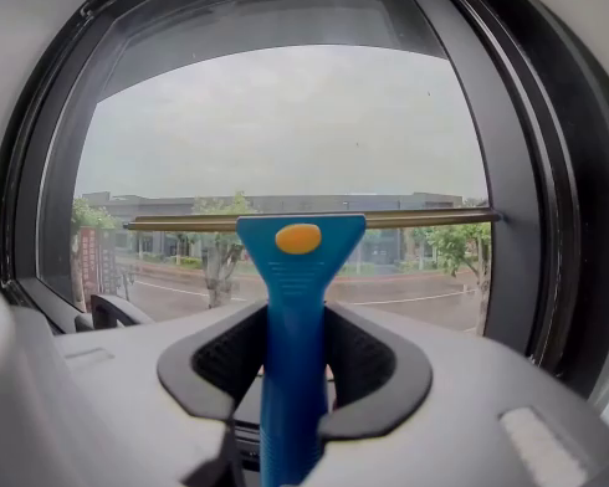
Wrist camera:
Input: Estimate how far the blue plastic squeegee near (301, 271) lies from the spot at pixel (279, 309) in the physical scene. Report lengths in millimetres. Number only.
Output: 24
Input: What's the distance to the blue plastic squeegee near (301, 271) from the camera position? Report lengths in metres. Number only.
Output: 0.104
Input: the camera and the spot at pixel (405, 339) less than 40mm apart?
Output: nope
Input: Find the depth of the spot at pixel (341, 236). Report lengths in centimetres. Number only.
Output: 10.7
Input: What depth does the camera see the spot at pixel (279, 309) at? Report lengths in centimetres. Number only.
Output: 9.8
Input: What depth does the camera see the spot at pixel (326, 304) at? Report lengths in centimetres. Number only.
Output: 10.0
